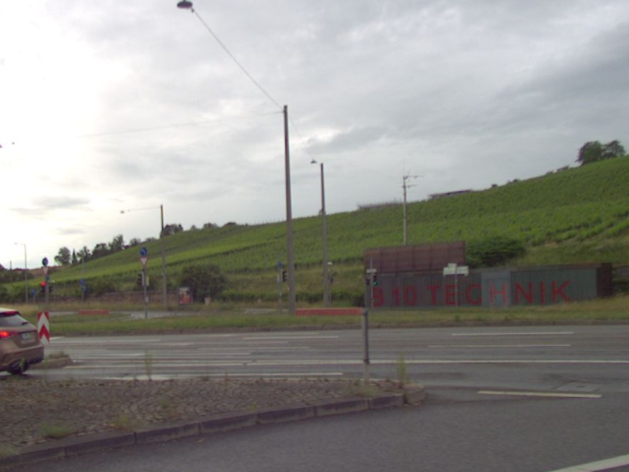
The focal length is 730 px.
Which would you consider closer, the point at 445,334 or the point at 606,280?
the point at 445,334

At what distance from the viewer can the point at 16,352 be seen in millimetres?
12731

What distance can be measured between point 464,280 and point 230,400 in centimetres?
5233

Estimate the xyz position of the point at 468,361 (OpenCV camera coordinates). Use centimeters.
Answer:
(281, 231, 1417)

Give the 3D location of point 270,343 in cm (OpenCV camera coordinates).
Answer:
(-125, 292, 2032)

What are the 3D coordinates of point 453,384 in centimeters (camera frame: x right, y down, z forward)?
(206, 220, 1141)

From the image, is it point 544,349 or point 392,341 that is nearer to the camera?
point 544,349

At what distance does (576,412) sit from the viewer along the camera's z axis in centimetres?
876

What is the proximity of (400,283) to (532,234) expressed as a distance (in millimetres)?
22231

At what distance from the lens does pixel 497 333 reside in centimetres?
2079

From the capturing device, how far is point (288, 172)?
42416 millimetres

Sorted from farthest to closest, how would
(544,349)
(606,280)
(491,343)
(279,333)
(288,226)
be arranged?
(606,280)
(288,226)
(279,333)
(491,343)
(544,349)

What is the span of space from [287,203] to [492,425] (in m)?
34.5

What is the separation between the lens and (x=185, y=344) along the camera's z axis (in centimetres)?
2076

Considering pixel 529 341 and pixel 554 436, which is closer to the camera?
pixel 554 436

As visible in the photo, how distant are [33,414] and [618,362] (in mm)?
9867

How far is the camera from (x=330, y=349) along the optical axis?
17757 mm

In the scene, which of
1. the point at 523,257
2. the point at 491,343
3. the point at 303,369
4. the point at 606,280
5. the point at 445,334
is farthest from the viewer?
the point at 523,257

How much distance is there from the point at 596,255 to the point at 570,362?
50776 mm

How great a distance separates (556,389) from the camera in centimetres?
1069

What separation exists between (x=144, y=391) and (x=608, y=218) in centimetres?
8070

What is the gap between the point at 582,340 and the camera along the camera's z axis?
17.6 meters

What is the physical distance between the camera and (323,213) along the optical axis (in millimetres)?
59989
